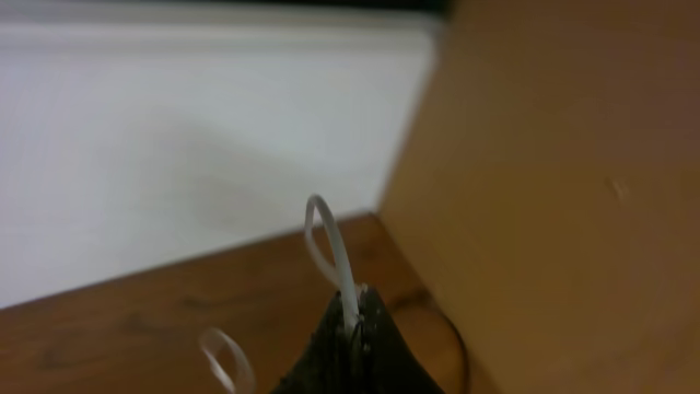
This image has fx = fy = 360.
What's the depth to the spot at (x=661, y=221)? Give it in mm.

About 333 mm from the camera.

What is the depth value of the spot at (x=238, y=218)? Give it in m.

Its depth is about 0.576 m.

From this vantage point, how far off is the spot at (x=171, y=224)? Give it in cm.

Somewhere near 51.1 cm.

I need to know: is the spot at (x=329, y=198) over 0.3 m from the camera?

Yes

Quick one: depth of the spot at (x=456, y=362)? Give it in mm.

The spot at (x=456, y=362) sits about 572 mm away.

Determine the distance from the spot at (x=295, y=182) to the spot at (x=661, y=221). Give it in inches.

My estimate is 18.1 in.

